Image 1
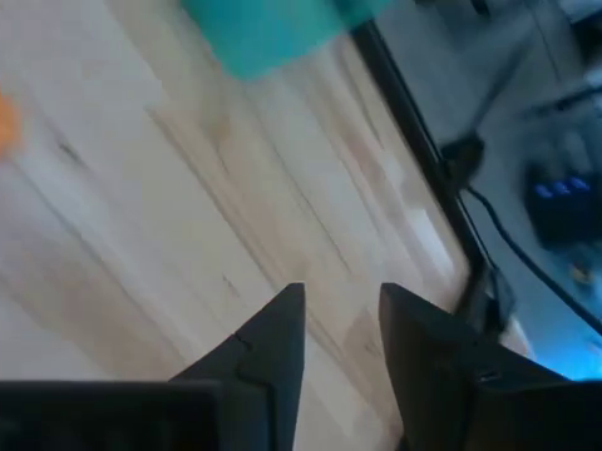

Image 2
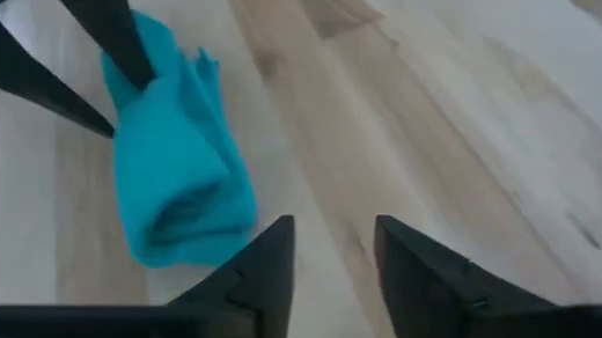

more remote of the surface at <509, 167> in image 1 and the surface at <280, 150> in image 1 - the surface at <509, 167> in image 1
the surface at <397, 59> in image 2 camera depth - 8.4 inches
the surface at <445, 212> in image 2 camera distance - 6.5 inches
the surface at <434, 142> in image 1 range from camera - 17.2 inches
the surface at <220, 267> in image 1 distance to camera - 9.9 inches
